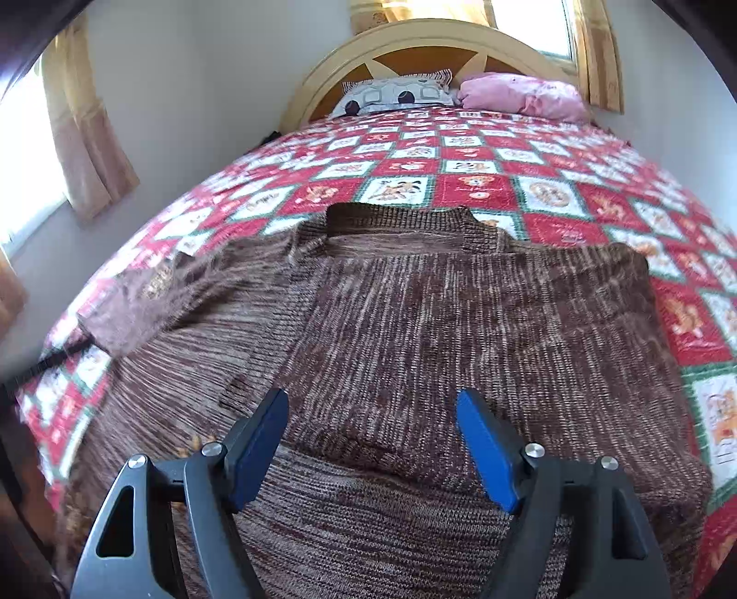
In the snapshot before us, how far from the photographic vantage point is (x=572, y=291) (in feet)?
0.47

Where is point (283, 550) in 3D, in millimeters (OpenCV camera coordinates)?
(-37, 97, 84)

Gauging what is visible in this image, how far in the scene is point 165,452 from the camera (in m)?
0.12

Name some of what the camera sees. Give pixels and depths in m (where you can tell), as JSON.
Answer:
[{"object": "sleeve", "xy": [138, 299], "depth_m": 0.263}, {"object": "bed cover", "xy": [483, 184], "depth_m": 0.290}, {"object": "brown sweater", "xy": [437, 332], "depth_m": 0.149}, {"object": "pink pillow", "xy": [521, 96], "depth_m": 0.771}, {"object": "white patterned pillow", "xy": [396, 94], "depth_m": 1.009}, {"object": "window", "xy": [27, 161]}]

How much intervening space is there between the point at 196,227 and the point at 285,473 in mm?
434

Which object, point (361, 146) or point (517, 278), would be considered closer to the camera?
point (517, 278)

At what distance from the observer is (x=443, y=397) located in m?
0.12

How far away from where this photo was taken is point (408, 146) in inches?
18.74

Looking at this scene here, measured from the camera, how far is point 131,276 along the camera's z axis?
334 millimetres

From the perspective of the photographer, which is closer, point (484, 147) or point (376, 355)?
point (376, 355)

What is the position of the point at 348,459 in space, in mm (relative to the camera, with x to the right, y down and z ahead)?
(-10, 61, 111)

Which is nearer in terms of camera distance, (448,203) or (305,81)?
(448,203)

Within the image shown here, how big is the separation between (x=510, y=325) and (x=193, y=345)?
212mm

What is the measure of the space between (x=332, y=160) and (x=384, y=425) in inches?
19.42

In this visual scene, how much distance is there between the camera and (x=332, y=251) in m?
0.23

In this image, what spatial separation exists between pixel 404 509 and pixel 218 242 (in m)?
0.35

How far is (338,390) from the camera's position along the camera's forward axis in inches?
5.43

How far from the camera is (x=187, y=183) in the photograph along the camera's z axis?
1358 mm
